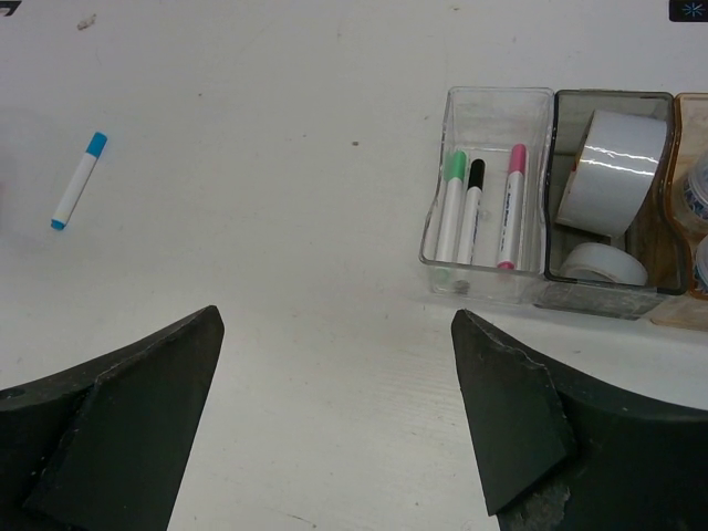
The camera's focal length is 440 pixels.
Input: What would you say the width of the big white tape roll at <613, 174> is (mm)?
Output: Close to 46mm.
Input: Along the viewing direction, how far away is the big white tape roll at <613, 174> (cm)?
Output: About 27.6cm.
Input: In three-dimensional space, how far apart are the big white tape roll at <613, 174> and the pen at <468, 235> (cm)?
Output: I get 11.2cm.
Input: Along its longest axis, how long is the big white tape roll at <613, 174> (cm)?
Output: Looks like 8.0cm.
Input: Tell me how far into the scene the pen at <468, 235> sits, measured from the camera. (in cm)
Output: It's roughly 35.5cm from the lens.
